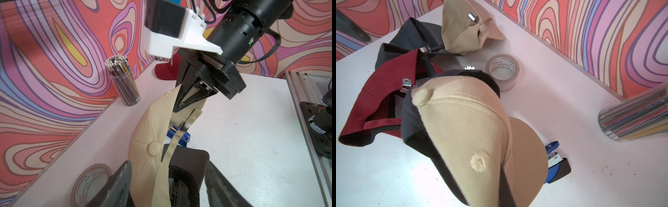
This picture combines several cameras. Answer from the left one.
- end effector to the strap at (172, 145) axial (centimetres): 11.5
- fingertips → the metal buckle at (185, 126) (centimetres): 14.7
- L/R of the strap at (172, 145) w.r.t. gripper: right
